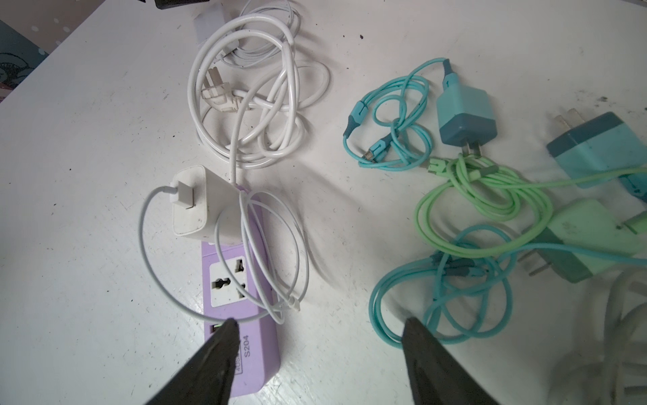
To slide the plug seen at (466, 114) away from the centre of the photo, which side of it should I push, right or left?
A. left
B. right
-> A
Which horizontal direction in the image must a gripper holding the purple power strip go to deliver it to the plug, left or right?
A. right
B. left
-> A
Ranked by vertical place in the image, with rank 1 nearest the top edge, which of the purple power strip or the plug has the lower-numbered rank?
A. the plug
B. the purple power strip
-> A
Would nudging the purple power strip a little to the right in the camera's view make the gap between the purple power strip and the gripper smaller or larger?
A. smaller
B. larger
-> A
